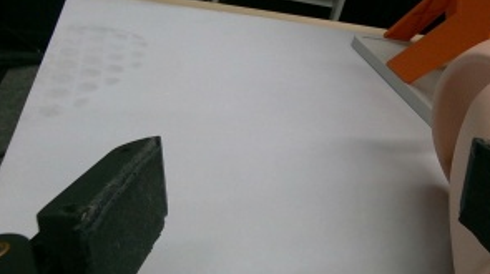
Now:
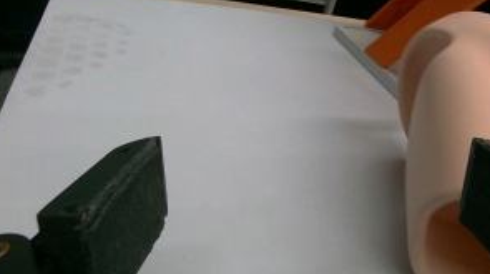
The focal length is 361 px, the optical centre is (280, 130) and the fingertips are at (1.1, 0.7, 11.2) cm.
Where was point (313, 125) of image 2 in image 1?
[335, 146]
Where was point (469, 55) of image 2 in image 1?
out of view
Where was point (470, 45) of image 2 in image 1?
out of view
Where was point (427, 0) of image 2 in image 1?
[458, 15]
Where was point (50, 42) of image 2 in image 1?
[64, 55]
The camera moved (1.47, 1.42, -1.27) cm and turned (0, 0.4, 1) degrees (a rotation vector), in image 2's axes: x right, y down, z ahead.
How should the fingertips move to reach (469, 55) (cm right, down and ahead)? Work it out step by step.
In image 1: out of view, so can't triangulate
Depth by eye ≈ 17.2 cm
Right of the camera = (x − centre x) × depth ÷ focal length = (469 − 280) × 17.2 ÷ 361 = 9.0 cm
Down from the camera = (y − centre y) × depth ÷ focal length = (55 − 130) × 17.2 ÷ 361 = -3.6 cm
Offset = (right, down, depth) − fingertips = (9.0, -3.6, 17.2) − (1.1, 0.7, 11.2) = (7.9, -4.3, 6.0) cm
Between the fingers? no
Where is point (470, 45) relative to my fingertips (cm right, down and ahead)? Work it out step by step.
In image 1: out of view, so can't triangulate
Depth by eye ≈ 17.5 cm
Right of the camera = (x − centre x) × depth ÷ focal length = (470 − 280) × 17.5 ÷ 361 = 9.2 cm
Down from the camera = (y − centre y) × depth ÷ focal length = (45 − 130) × 17.5 ÷ 361 = -4.1 cm
Offset = (right, down, depth) − fingertips = (9.2, -4.1, 17.5) − (1.1, 0.7, 11.2) = (8.1, -4.8, 6.3) cm
Between the fingers? no
